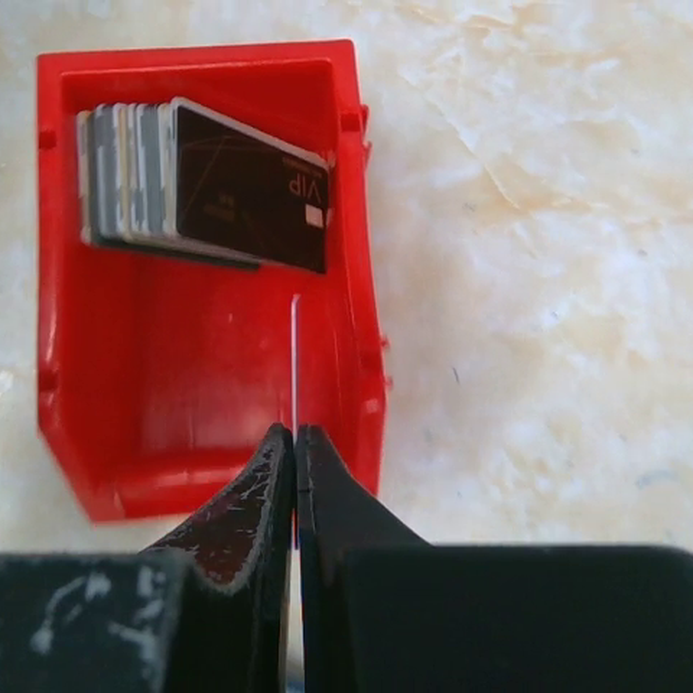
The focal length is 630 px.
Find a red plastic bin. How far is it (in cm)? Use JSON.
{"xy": [165, 386], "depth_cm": 29.3}
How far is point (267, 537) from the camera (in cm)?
8.3
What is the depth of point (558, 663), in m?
0.030
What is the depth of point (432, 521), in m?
0.288
